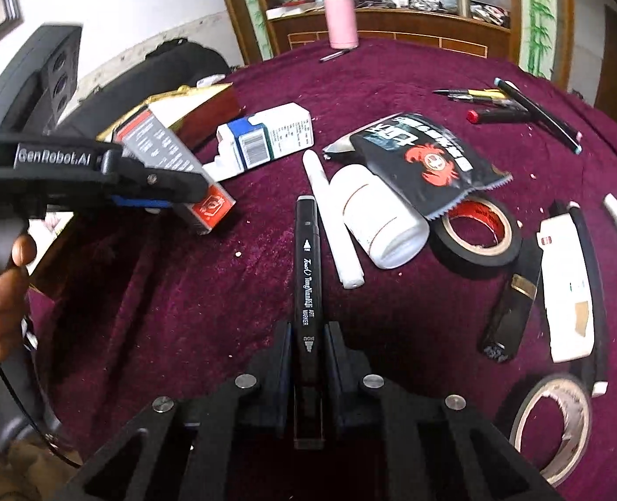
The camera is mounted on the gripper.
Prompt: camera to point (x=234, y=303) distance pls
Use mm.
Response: 149 millimetres

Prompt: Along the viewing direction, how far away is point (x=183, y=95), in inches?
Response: 13 inches

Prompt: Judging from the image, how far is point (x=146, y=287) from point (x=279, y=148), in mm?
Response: 156 millimetres

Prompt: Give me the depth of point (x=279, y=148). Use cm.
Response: 22 centimetres

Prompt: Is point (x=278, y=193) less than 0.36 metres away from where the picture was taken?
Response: yes

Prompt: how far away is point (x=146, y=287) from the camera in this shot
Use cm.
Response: 16 centimetres

